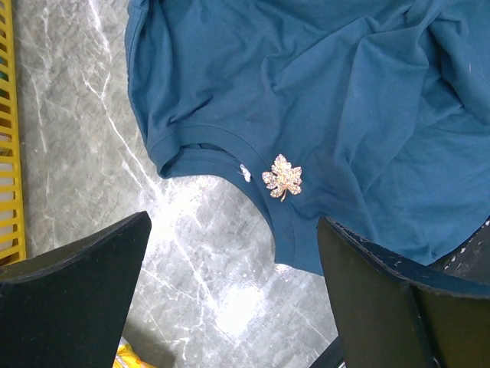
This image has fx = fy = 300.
**What is the position of the small gold brooch in millimeters, measured from the camera along the axes x right, y down, z forward?**
[41, -8, 302]

